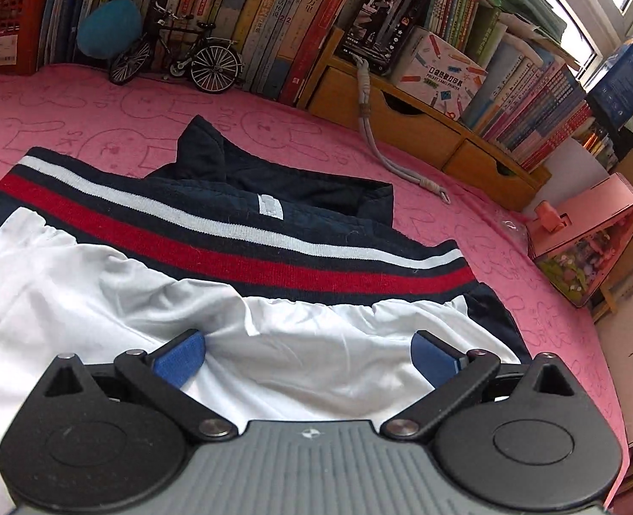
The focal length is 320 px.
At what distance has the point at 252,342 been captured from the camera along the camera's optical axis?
0.132m

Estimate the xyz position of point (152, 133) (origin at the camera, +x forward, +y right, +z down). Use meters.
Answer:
(0.243, -0.146, -0.111)

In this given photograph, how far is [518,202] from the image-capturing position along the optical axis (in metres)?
0.532

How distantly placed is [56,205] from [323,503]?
0.169 meters

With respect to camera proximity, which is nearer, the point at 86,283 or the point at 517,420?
the point at 517,420

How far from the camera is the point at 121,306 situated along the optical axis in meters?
0.118

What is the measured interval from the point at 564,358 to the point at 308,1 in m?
0.576

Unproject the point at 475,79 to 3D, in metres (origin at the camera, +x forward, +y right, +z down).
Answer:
(0.359, 0.226, -0.251)

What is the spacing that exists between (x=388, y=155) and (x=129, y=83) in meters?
0.338

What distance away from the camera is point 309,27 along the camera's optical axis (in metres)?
0.316

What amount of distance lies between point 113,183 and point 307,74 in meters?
0.295

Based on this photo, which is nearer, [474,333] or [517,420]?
[517,420]

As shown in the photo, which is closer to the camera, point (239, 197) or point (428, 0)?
point (239, 197)

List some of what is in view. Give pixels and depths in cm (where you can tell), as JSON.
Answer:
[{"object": "cord", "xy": [366, 118]}, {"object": "jacket", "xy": [235, 254], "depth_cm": 16.0}, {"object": "house-shaped box", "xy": [588, 242]}, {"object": "model bicycle", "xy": [182, 59], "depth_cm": 30.2}, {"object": "table cover", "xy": [98, 109], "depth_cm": 23.1}]

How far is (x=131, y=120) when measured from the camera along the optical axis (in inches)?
9.50

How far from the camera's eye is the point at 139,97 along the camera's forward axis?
26.8 centimetres

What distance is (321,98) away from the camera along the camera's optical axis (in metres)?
0.368

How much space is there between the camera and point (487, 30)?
34.9 centimetres
